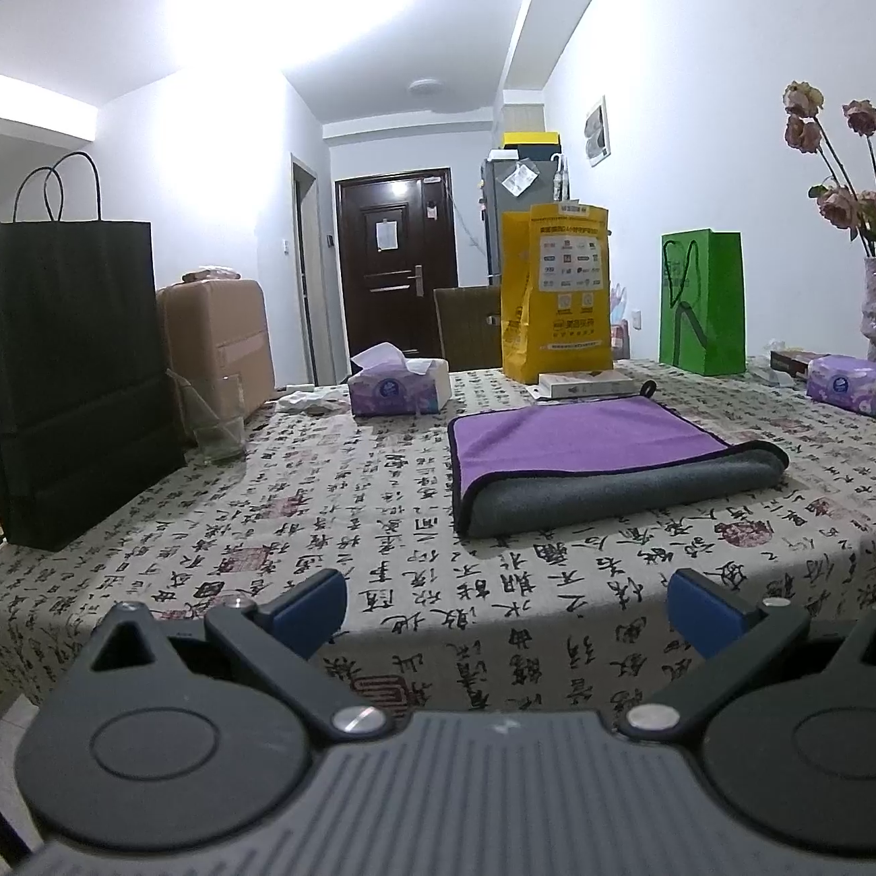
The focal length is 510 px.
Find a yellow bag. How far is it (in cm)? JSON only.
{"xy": [553, 296], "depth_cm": 80.3}
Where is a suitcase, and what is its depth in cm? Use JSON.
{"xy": [213, 323], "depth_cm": 59.4}
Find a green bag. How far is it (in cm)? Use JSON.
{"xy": [703, 321], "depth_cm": 84.2}
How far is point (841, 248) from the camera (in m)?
0.889
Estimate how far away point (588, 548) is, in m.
0.340
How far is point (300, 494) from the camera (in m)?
0.456
